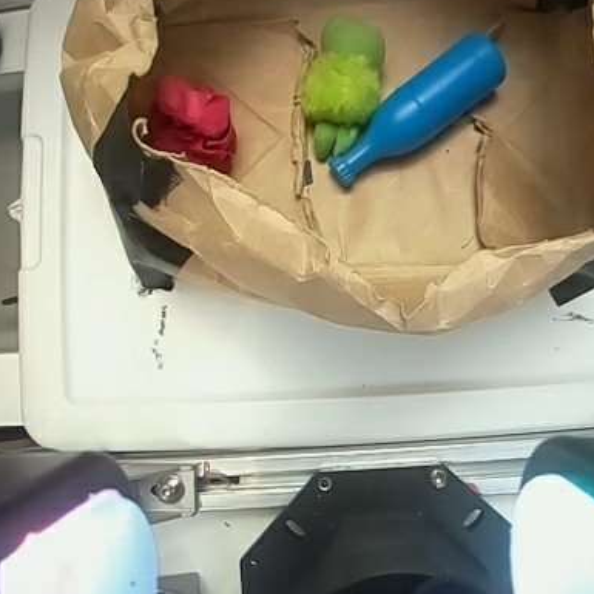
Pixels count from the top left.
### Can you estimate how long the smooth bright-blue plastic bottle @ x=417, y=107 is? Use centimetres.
11.1

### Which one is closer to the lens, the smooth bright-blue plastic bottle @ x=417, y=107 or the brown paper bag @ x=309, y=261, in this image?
brown paper bag

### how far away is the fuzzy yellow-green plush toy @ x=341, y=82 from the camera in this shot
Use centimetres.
26.6

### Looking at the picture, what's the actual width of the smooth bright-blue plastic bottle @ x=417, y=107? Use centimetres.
3.3

